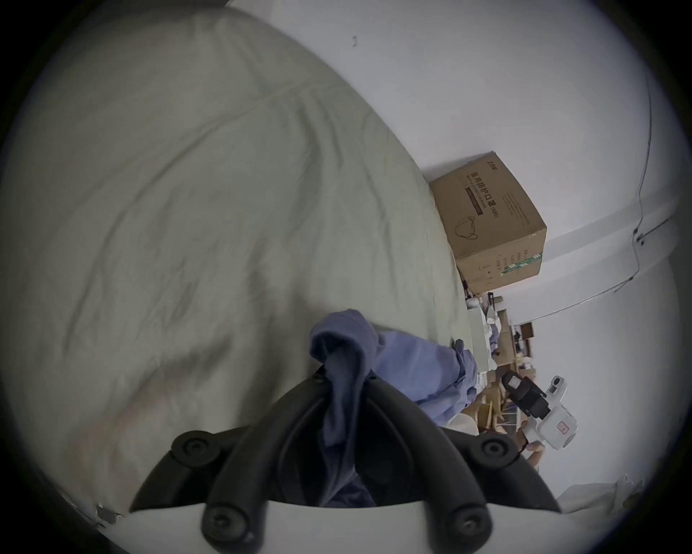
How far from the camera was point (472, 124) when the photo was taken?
75.7 cm

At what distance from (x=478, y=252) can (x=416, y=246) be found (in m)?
0.587

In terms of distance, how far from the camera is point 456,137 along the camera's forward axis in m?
0.851

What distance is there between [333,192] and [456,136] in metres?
1.096

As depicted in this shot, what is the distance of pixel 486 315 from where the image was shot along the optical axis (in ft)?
3.703

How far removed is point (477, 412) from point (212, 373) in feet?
5.173

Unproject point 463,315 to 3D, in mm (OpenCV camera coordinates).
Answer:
(444, 141, 690)

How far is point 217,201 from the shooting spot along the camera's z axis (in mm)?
121

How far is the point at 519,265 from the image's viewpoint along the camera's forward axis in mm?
853

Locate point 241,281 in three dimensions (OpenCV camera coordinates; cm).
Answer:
(-6.9, 0.3, 12.3)

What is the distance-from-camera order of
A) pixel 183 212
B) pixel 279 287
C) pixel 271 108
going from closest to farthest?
pixel 183 212 → pixel 279 287 → pixel 271 108

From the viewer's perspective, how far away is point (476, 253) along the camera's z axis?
0.815m

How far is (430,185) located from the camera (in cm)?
114.5

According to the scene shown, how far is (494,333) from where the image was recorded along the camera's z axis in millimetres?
1049

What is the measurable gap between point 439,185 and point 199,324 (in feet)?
4.369

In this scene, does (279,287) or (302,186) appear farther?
(302,186)

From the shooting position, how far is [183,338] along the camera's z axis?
85 millimetres

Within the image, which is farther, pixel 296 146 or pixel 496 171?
pixel 496 171

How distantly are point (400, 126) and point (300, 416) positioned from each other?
1179mm

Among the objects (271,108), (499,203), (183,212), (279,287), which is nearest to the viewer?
(183,212)

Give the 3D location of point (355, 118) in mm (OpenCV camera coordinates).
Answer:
(24, -422, 439)

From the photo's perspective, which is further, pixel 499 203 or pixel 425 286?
pixel 499 203

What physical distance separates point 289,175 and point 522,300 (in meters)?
3.156
